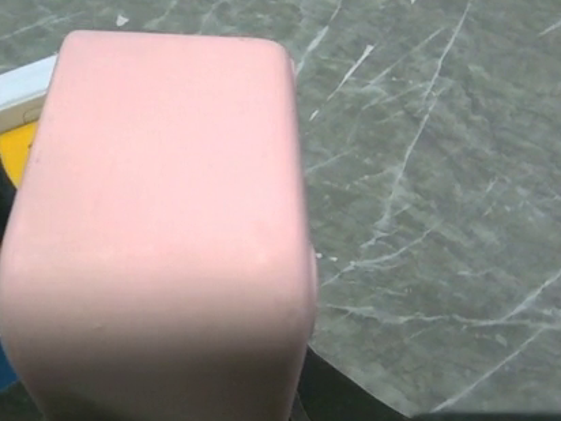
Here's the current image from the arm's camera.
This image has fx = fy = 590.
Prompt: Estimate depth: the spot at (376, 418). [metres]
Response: Its depth is about 0.078 metres.

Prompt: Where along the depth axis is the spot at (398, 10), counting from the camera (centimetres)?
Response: Depth: 52.4 centimetres.

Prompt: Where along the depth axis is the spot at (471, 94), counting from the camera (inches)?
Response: The spot at (471, 94) sits about 19.3 inches away.

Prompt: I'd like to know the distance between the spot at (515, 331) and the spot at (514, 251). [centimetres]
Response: My estimate is 5.9 centimetres.

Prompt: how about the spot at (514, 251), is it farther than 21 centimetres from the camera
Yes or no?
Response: yes

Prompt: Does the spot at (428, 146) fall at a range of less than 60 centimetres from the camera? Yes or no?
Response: yes

